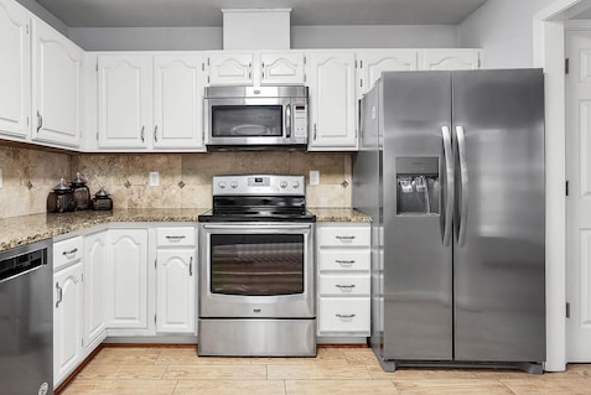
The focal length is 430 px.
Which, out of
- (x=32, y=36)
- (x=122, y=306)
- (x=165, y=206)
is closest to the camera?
(x=32, y=36)

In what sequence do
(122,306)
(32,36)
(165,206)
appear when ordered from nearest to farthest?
(32,36) → (122,306) → (165,206)

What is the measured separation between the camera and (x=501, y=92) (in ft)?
8.43

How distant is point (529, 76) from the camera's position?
2574 mm

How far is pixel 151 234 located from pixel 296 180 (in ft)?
3.94

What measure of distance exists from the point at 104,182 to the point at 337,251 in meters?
2.02

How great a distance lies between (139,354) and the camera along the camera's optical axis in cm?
283

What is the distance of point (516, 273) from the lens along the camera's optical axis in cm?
263

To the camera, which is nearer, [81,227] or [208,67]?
[81,227]

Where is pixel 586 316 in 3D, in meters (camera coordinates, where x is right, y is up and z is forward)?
(1.79, -0.73, 2.83)

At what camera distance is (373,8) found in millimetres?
3287

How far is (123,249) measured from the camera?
2.83 m

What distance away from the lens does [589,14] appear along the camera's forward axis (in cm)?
278

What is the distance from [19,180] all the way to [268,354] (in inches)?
79.8

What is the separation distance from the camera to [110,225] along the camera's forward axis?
2.81 metres

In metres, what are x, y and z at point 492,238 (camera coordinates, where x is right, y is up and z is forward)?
(1.15, -0.24, 2.61)

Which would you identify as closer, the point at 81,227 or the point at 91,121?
the point at 81,227

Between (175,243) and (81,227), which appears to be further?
(175,243)

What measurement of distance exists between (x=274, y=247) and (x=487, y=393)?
1447 mm

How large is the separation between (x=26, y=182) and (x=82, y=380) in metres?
1.37

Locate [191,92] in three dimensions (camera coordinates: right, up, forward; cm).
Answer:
(-80, 80, 317)

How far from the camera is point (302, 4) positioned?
124 inches

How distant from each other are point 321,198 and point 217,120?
43.3 inches
